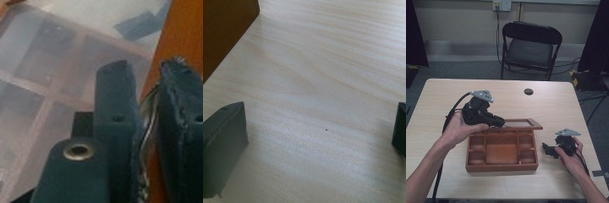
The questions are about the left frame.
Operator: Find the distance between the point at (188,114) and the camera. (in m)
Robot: about 0.080 metres
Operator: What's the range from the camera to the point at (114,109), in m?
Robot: about 0.086 metres
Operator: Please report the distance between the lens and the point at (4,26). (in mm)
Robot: about 303 millimetres
